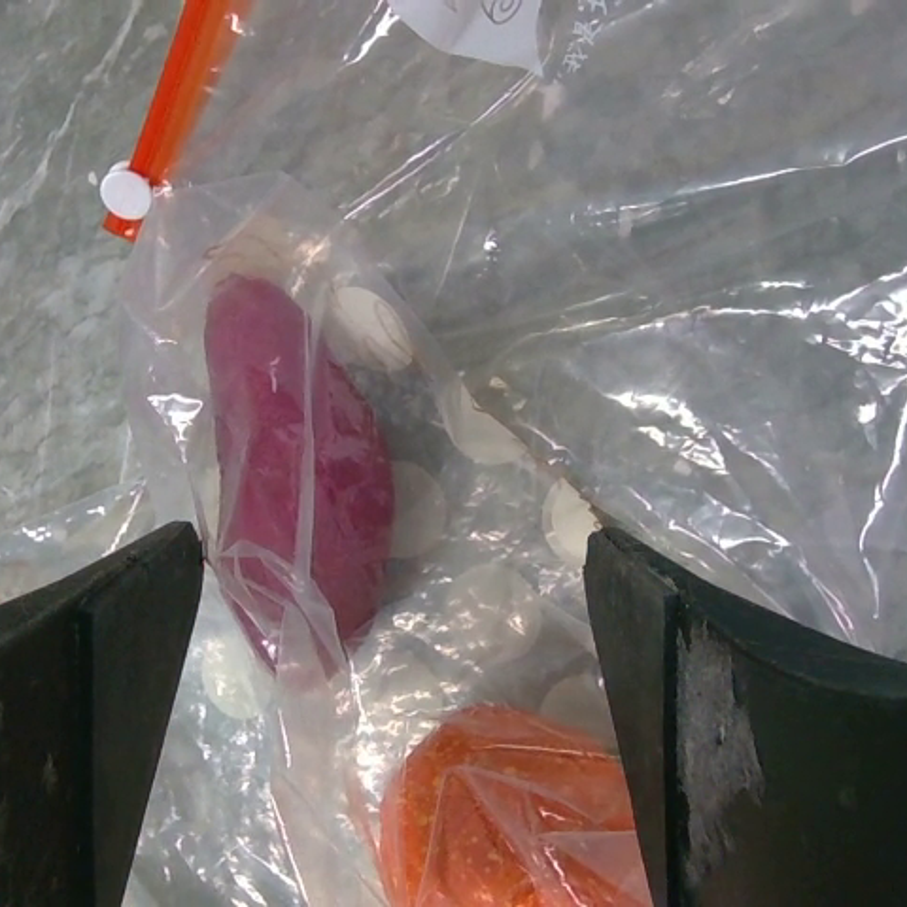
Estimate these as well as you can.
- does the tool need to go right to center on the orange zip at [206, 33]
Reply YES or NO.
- NO
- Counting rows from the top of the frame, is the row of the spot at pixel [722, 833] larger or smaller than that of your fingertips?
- Larger
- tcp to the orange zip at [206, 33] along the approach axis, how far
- Roughly 125 mm
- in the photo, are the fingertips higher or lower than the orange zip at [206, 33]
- Lower
